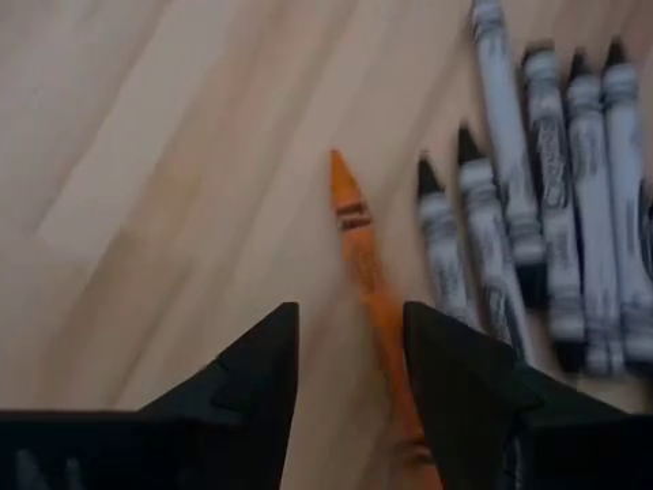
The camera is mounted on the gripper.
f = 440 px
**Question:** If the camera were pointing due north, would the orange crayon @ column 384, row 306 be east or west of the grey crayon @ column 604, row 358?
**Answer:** west

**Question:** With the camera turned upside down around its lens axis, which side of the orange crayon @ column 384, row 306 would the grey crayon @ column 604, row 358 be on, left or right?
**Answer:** left

